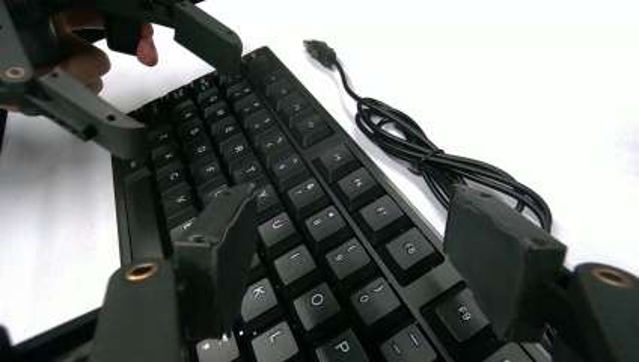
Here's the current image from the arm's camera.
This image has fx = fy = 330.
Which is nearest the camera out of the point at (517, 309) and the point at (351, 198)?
It's the point at (517, 309).
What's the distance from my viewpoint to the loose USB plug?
About 24.4 centimetres from the camera.
